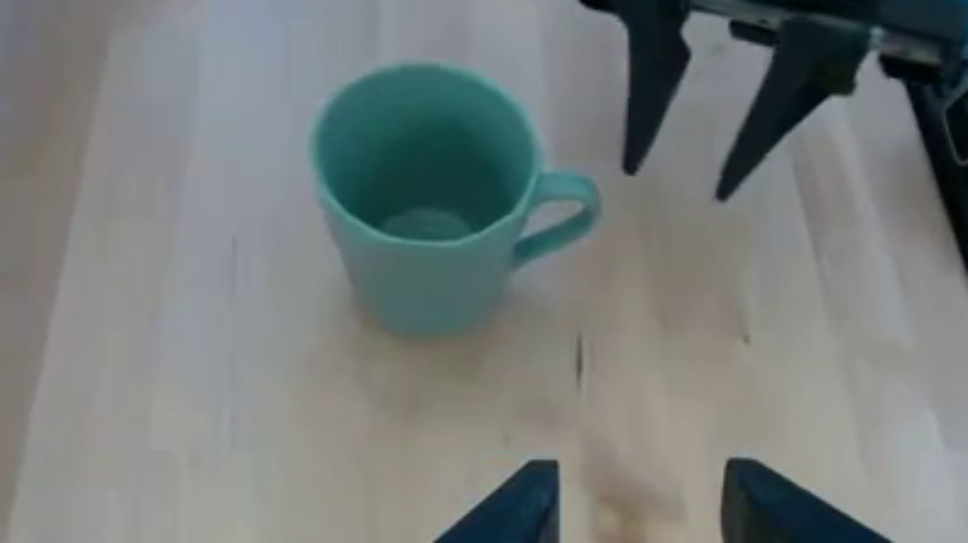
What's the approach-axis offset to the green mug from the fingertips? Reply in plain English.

In the pointing direction, the distance still to close between the jaws and the green mug is 11.5 inches.

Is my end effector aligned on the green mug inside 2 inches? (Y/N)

N.

